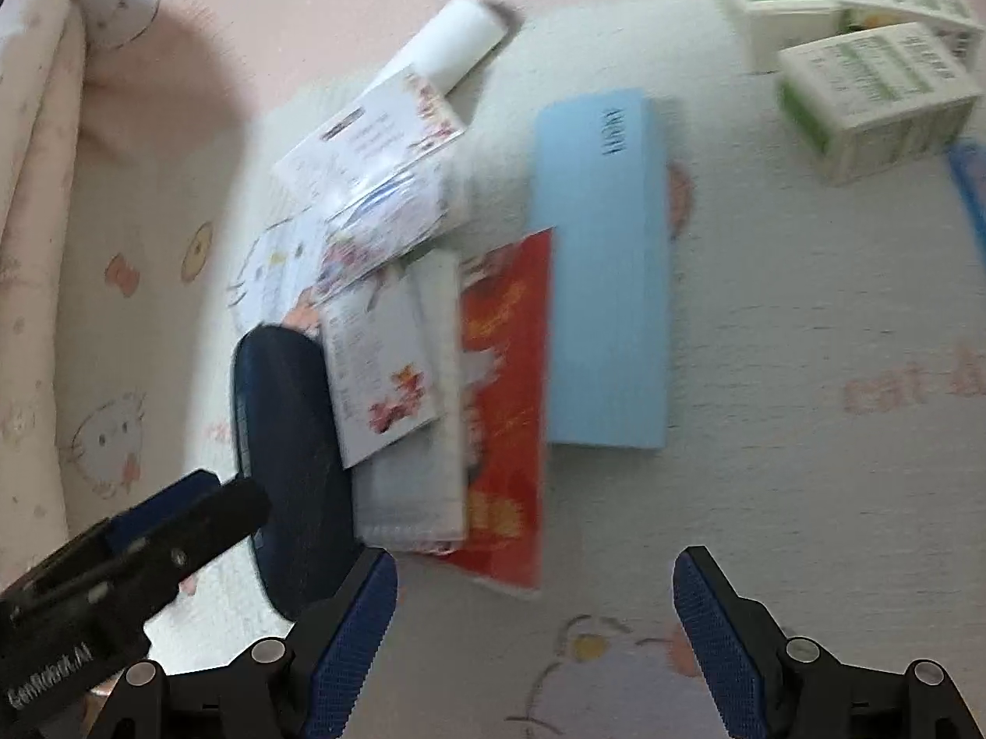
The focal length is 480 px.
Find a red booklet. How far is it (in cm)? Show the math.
Position in the image: (501, 284)
Edges: (493, 581), (510, 245)
Size in the image = √((510 − 493)² + (581 − 245)²) = 336 px
Physical size ≈ 13.8 cm
Distance = focal length × physical size ÷ size in the image = 480 × 13.8 ÷ 336 = 19.7 cm
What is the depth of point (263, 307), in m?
0.293
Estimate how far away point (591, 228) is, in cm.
17.2
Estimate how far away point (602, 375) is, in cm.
16.7
